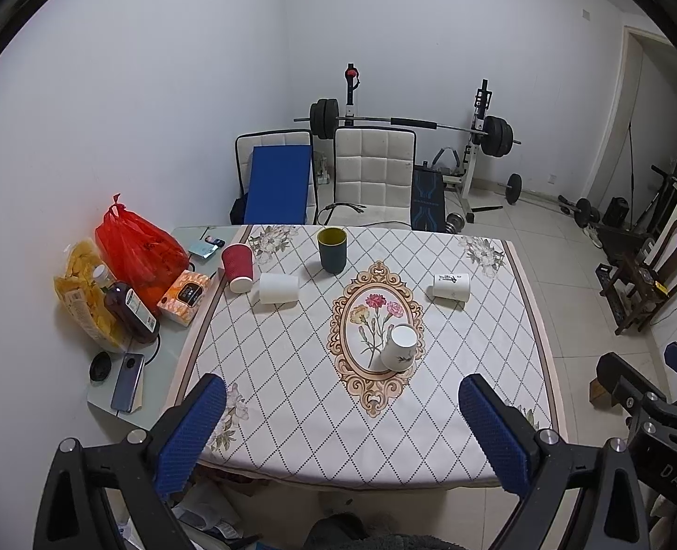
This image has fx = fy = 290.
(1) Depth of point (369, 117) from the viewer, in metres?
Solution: about 2.11 m
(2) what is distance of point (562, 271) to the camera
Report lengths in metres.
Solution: about 1.82 m
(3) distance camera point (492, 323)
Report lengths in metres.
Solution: about 0.66 m
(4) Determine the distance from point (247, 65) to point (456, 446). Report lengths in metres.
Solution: about 1.93 m
